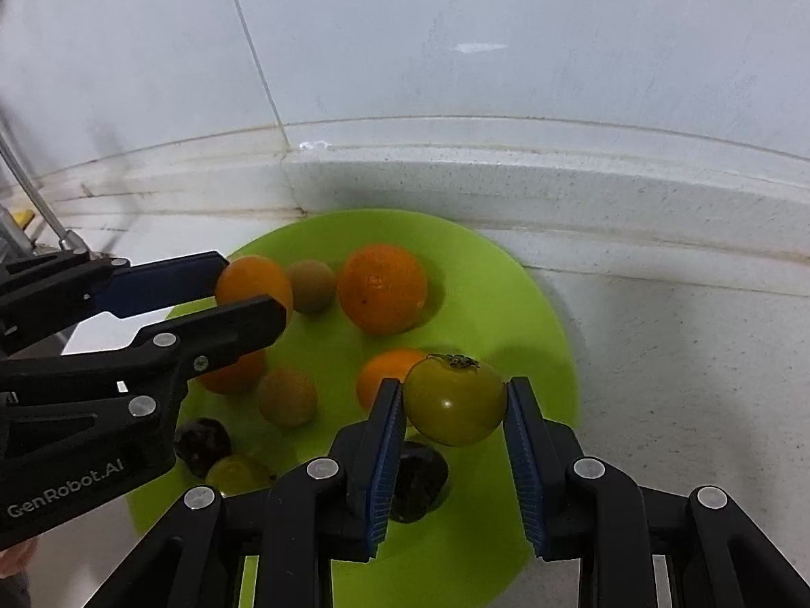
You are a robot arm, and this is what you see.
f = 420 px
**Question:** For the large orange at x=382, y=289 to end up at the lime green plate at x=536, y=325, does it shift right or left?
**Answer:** right

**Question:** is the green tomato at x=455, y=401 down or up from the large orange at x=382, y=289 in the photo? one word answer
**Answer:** down

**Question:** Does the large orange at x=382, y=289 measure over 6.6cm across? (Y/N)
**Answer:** N

